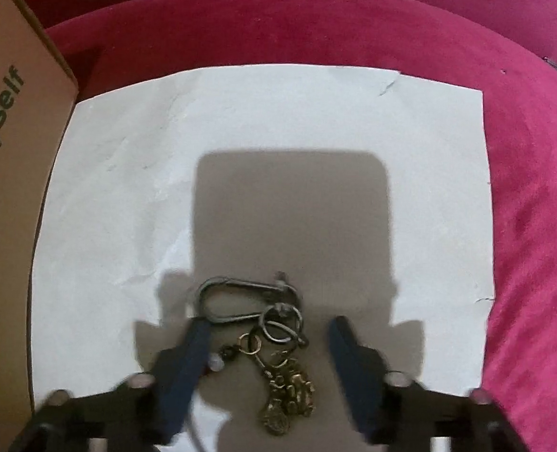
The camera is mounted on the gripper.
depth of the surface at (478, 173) Roughly 4.9 inches from the viewpoint.
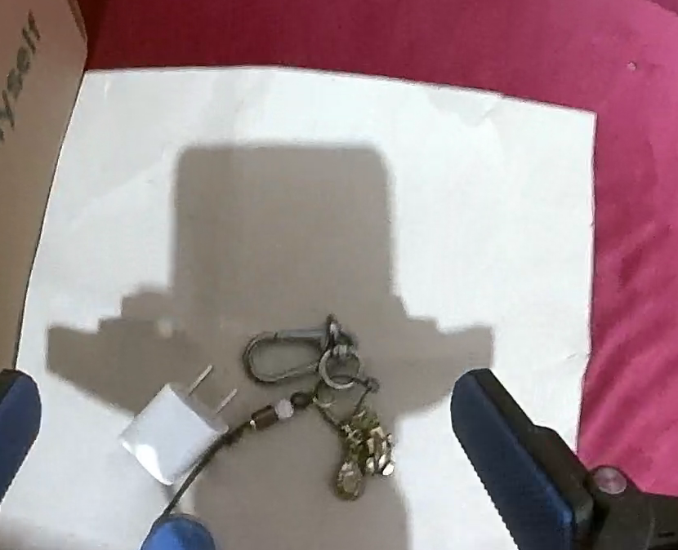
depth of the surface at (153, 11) Roughly 9.1 inches from the viewpoint.
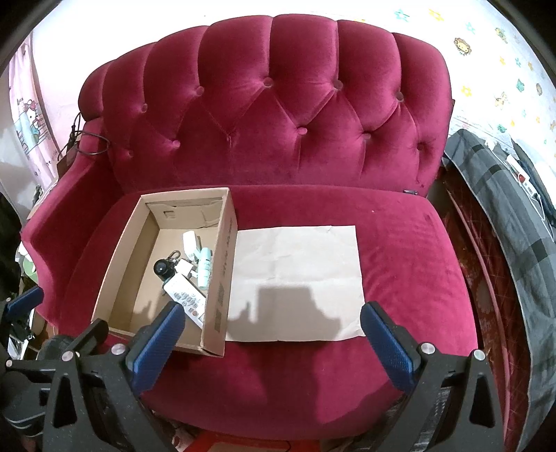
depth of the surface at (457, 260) Roughly 15.6 inches from the viewpoint.
